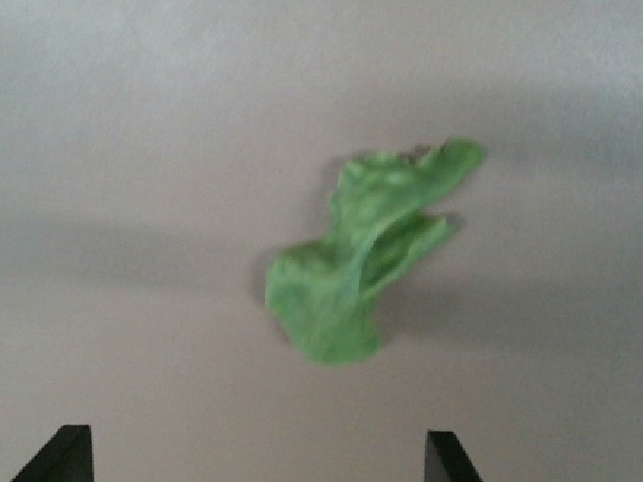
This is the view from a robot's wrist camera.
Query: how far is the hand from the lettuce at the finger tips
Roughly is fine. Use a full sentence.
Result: The lettuce sits 12 cm from the gripper's fingertips.
